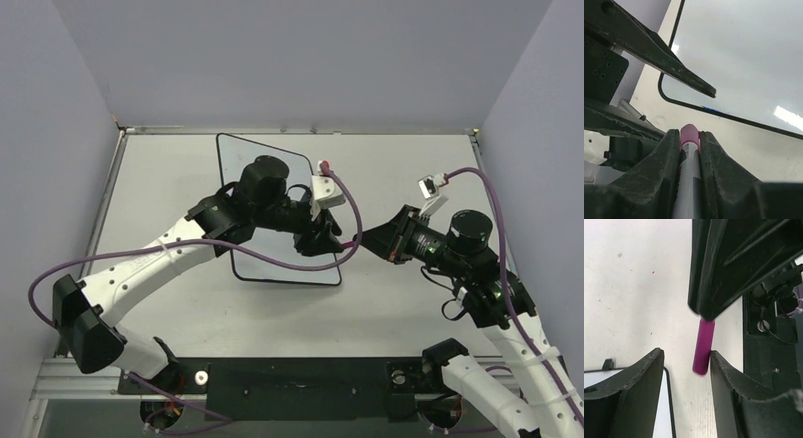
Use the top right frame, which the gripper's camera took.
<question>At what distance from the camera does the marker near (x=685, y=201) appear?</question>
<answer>Maybe 0.083 meters.</answer>
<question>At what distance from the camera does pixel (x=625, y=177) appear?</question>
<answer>Maybe 0.085 meters.</answer>
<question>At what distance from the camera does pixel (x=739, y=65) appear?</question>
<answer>Maybe 0.375 meters.</answer>
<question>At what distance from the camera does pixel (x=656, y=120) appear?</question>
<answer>Maybe 0.729 meters.</answer>
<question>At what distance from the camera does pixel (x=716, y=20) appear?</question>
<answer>Maybe 0.387 meters.</answer>
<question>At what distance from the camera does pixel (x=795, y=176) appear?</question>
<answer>Maybe 0.420 meters.</answer>
